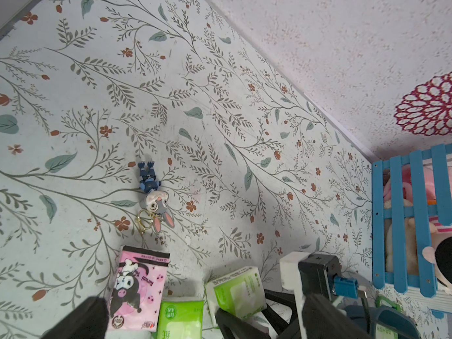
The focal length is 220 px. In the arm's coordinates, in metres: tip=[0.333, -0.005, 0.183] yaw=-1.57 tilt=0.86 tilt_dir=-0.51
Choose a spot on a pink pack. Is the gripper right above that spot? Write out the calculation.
Pink pack: pixel (136, 287)
Spot straight below the gripper: (137, 271)
Error right in the image ≈ 0.000 m
Error up in the image ≈ -0.015 m
Image right, in the arm's axes = (cos(yaw), sin(yaw)) = (cos(-1.57), sin(-1.57)) = (0.001, -1.000)
Image up, in the arm's axes = (-sin(yaw), cos(yaw)) = (1.000, 0.001)
Move = error right * image right + error up * image up = 0.000 * (0.001, -1.000) + (-0.015) * (1.000, 0.001) = (-0.015, 0.000) m
New position = tip + move = (0.333, -0.005) + (-0.015, 0.000) = (0.318, -0.005) m
Length of the move = sqrt((-0.015)^2 + 0.000^2) = 0.015 m
Lined up (within 0.02 m)? 0.015 < 0.02, so yes
